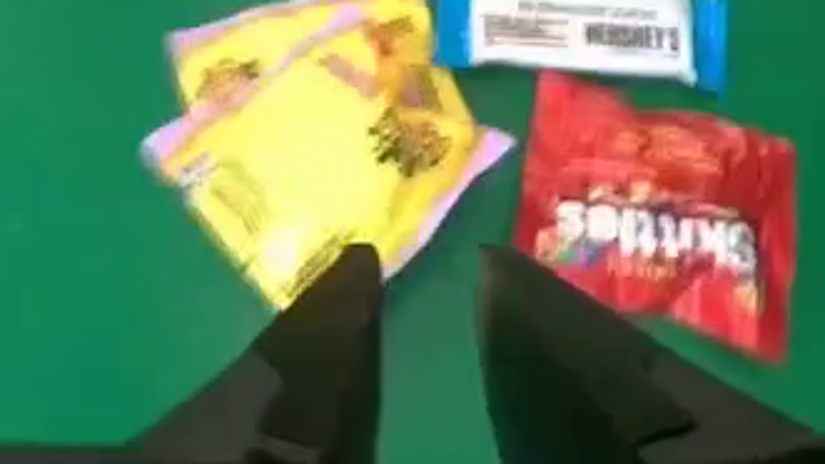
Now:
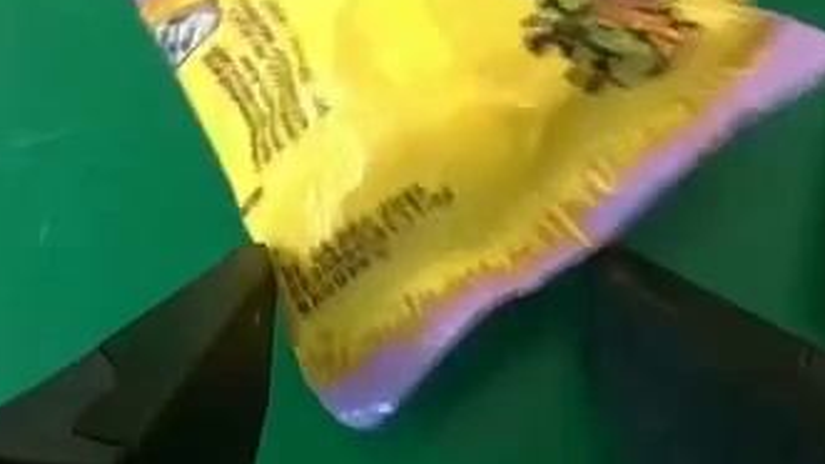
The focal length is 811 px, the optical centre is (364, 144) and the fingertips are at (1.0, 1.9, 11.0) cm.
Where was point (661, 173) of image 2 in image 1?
[444, 209]
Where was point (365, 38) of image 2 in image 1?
[293, 165]
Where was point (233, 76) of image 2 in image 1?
[228, 194]
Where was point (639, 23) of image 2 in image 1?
[425, 141]
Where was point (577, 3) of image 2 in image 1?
[395, 136]
